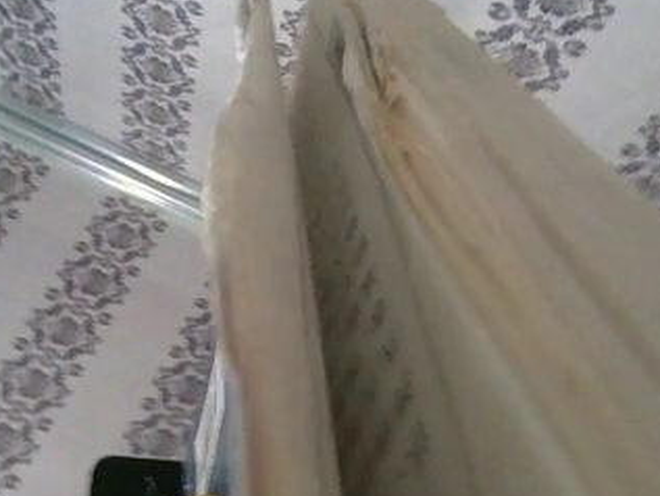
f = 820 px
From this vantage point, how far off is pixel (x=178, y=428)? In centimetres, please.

77.0

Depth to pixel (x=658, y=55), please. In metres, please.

0.548

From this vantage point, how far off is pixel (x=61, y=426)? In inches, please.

29.4

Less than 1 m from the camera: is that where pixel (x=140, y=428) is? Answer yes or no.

yes

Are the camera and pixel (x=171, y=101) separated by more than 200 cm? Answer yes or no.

no

